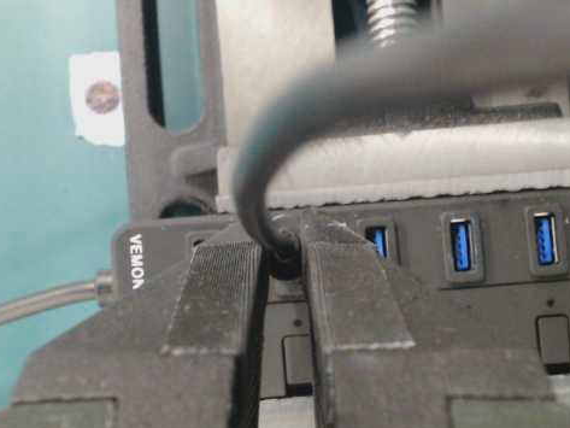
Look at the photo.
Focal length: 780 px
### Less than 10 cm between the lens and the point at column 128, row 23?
No

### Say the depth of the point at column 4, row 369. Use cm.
Approximately 24 cm

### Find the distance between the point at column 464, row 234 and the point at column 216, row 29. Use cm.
Approximately 9 cm

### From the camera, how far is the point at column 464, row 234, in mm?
Approximately 192 mm

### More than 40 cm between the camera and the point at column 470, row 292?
No

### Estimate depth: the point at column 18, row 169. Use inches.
Approximately 10 in

